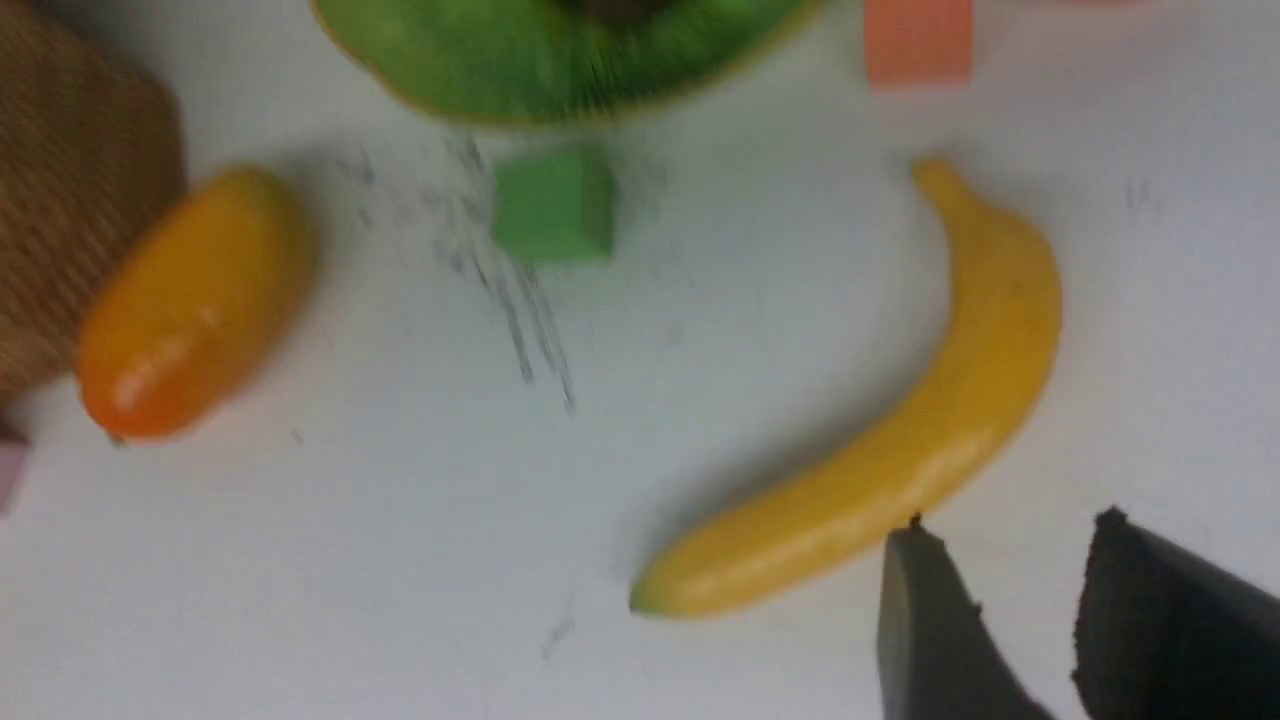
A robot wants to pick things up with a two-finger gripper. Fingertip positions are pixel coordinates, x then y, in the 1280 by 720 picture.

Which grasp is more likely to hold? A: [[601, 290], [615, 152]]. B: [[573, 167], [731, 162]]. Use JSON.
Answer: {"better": "A", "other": "finger_hits_object"}

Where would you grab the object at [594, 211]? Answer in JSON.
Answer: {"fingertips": [[481, 239], [657, 222]]}

